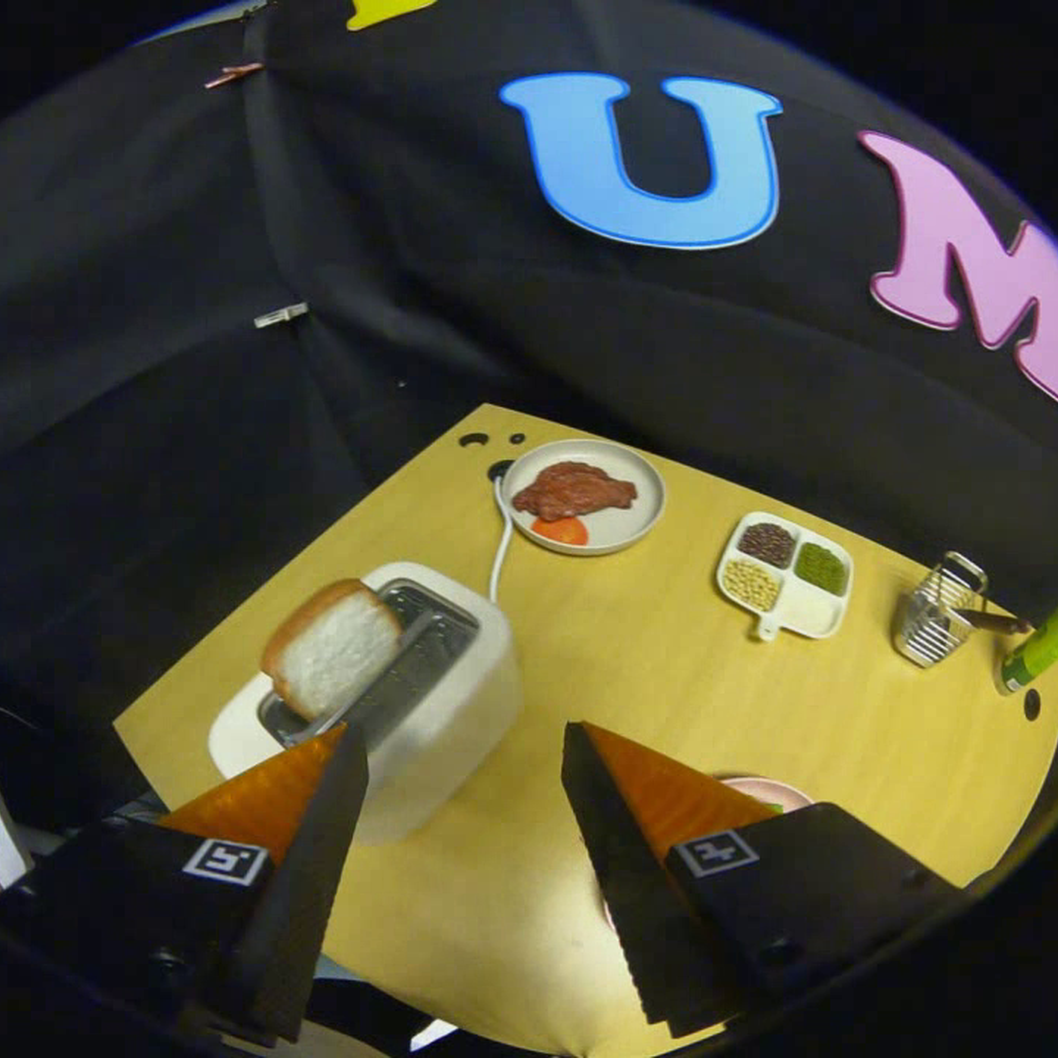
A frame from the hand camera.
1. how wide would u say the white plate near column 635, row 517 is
21.2 cm
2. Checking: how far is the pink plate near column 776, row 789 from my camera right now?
28.6 cm
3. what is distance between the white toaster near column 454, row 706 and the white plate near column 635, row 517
38.5 cm
